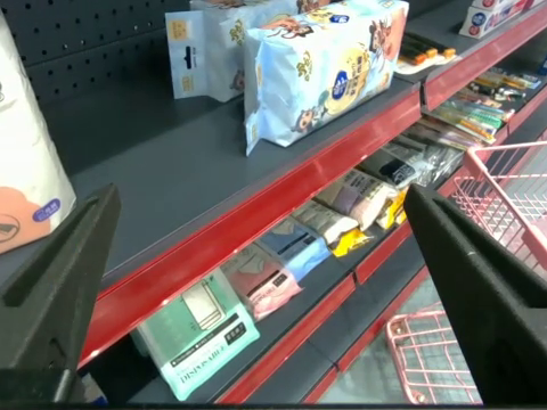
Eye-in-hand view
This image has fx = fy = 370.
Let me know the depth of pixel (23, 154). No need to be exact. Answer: Estimated at 249 mm.
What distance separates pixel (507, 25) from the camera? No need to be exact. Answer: Approximately 717 mm.
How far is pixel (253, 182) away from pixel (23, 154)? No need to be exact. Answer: Roughly 194 mm in a straight line.
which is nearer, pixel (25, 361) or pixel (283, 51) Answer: Pixel (25, 361) is the nearer one.
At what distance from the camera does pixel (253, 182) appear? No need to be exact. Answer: It's 356 mm away.
